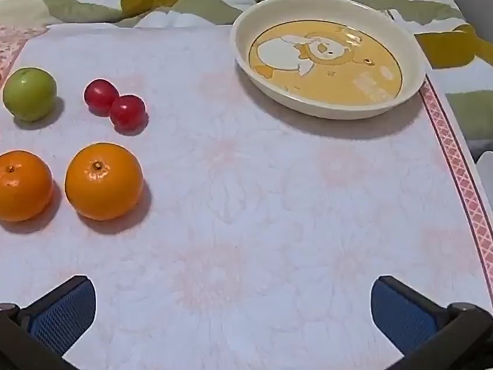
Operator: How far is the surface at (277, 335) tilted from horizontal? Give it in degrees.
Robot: 0 degrees.
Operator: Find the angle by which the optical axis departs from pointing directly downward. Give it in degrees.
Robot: 36 degrees.
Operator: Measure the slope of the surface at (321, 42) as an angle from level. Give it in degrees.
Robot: 2 degrees.
